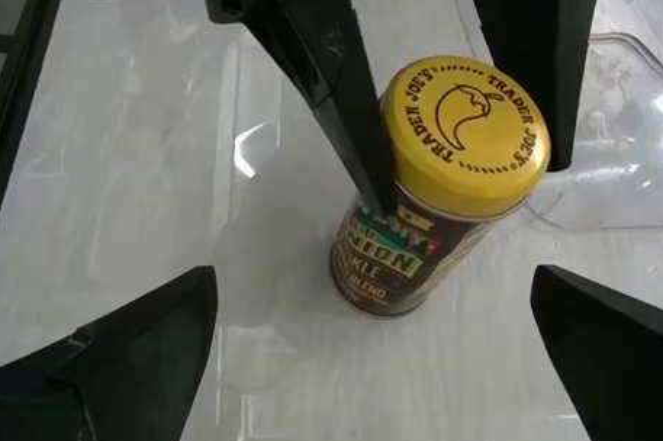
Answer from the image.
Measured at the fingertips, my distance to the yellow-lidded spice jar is 0.05m.
